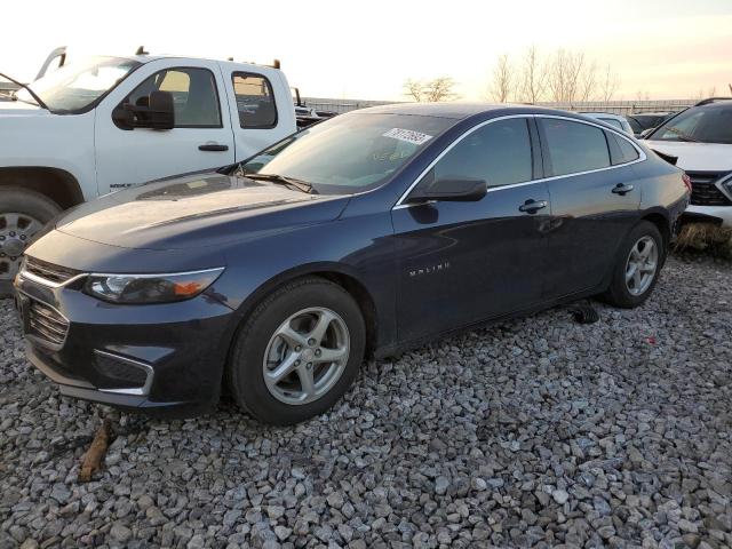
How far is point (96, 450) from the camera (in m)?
2.902
